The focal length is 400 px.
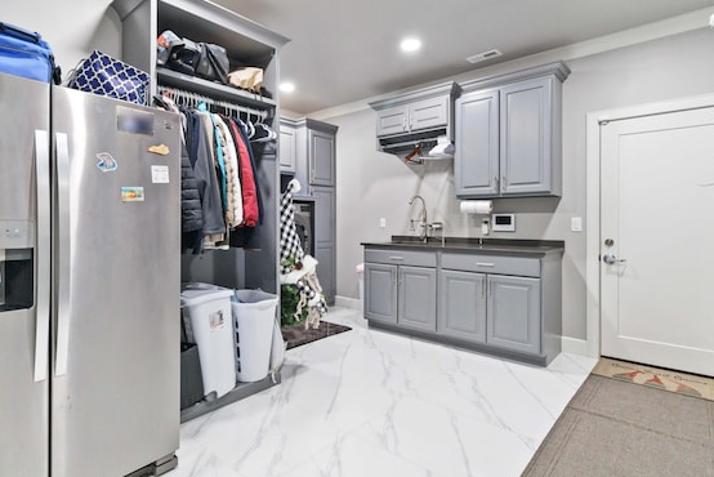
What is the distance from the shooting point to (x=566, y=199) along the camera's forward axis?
3614 millimetres

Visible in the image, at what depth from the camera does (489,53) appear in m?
3.74

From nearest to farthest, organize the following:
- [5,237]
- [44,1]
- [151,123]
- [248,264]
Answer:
[5,237] → [151,123] → [44,1] → [248,264]

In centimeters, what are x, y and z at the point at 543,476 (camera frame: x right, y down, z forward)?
(85, 109, 184)

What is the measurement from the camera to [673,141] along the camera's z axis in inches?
124

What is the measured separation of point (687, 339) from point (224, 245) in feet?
11.4

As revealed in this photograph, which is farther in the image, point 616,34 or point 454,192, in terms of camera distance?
point 454,192

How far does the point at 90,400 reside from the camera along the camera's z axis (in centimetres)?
153

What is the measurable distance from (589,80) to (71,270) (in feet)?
12.9

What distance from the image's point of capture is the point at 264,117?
2886 millimetres

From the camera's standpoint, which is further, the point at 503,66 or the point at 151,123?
the point at 503,66

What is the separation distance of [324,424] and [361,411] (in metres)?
0.27

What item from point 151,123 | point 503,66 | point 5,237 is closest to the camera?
point 5,237

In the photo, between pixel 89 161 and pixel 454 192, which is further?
pixel 454 192

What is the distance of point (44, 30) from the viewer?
2.17 metres

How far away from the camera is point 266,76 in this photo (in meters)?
2.89

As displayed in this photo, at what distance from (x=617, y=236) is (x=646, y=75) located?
1.28 metres

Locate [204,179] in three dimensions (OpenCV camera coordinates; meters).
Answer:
(-0.85, -0.33, 2.21)

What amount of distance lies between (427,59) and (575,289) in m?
2.51

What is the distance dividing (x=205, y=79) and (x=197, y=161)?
24.9 inches

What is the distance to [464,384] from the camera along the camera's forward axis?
2.85 m

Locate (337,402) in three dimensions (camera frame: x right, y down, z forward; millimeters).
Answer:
(-130, 1043, 2517)

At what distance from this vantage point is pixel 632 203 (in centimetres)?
333
